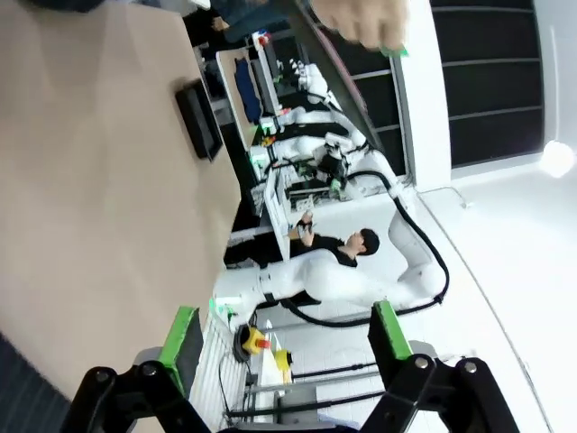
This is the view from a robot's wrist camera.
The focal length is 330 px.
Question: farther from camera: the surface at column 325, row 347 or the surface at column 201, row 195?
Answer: surface at column 325, row 347

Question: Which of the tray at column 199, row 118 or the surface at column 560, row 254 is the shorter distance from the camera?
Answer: tray at column 199, row 118

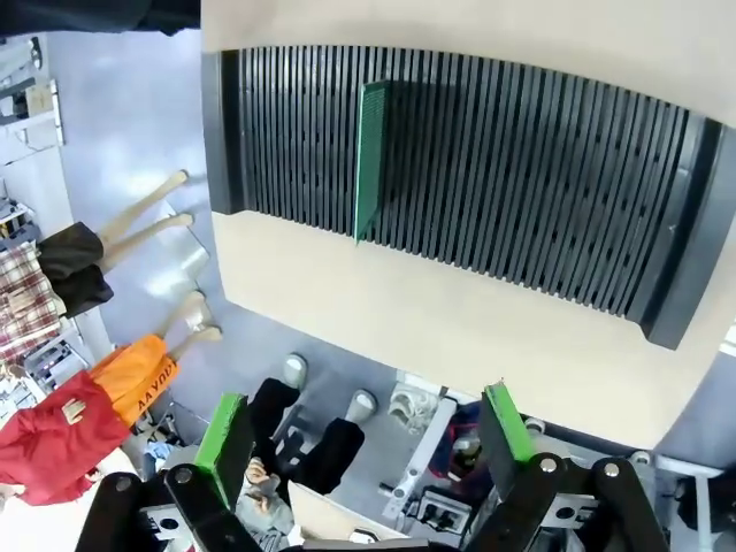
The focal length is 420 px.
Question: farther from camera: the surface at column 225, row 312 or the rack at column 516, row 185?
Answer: surface at column 225, row 312

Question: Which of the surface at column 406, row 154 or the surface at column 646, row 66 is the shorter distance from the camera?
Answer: surface at column 646, row 66

